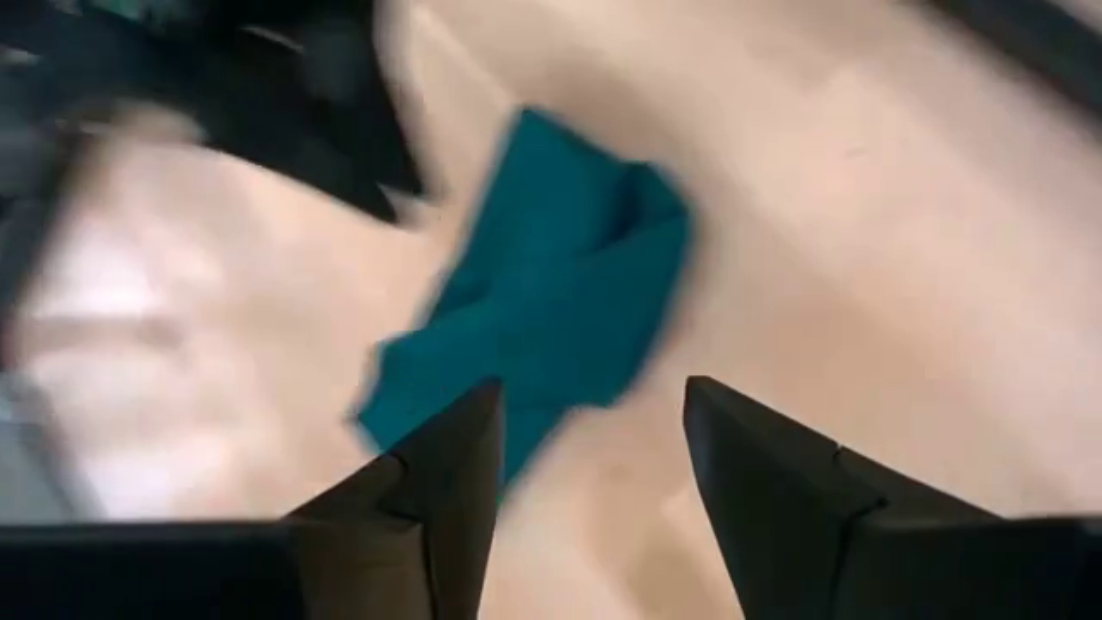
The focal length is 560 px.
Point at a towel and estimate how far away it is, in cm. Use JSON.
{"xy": [551, 283], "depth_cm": 30.0}
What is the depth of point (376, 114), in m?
0.187
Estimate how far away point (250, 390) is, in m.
0.431
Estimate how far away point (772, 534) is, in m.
0.074
